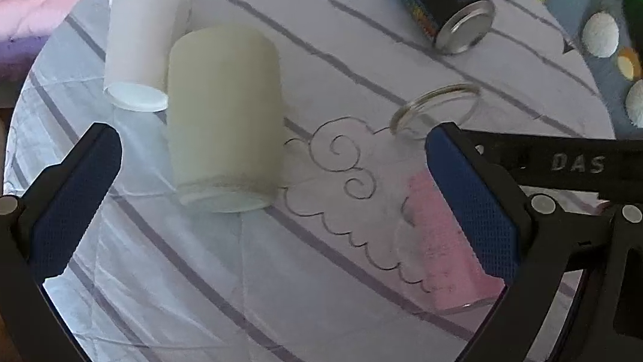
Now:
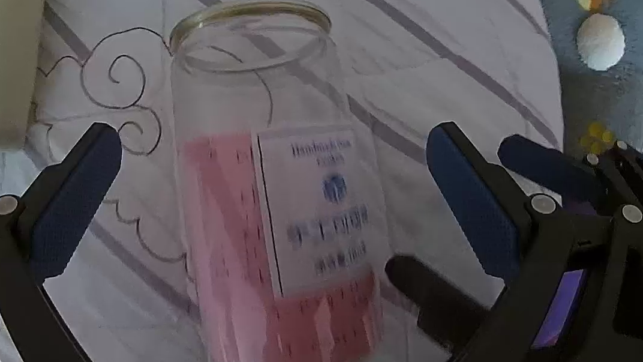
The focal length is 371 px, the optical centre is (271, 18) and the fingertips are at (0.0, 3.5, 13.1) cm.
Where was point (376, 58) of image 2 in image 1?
[502, 126]
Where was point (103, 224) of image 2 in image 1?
[339, 249]
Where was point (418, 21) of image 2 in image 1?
[522, 100]
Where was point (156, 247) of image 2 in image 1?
[379, 262]
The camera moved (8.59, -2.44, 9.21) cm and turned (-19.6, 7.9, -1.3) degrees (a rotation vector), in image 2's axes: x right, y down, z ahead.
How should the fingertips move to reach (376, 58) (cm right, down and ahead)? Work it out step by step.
In image 1: (502, 126)
Lens distortion: too large to triangulate
Estimated depth ≈ 18.6 cm
Right of the camera ≈ 5.4 cm
Down from the camera ≈ 2.1 cm
Offset = (right, down, depth) − fingertips = (5.4, 2.1, 18.6) − (0.0, 3.5, 13.1) = (5.4, -1.4, 5.5) cm
Would closing now pinch that exact spot? no
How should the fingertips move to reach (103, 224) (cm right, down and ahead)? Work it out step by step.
In image 1: (339, 249)
Lens distortion: too large to triangulate
Estimated depth ≈ 13.8 cm
Right of the camera ≈ -7.7 cm
Down from the camera ≈ 9.4 cm
Offset = (right, down, depth) − fingertips = (-7.7, 9.4, 13.8) − (0.0, 3.5, 13.1) = (-7.7, 5.9, 0.7) cm
Would closing now pinch that exact spot? no
